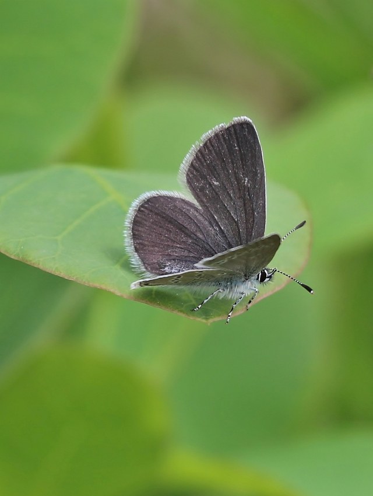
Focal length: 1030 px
The range from the camera to point (40, 294) is 94 millimetres.
The distance from point (12, 197) to point (117, 184) is 10 millimetres.
The camera is separated from the small grey butterfly located at (209, 222) by 92 millimetres.
Point (117, 184) has a depth from the camera of 90 millimetres.
Point (72, 126) lies at roughly 107 millimetres from the camera.
Point (12, 197) lies at roughly 86 millimetres from the camera.
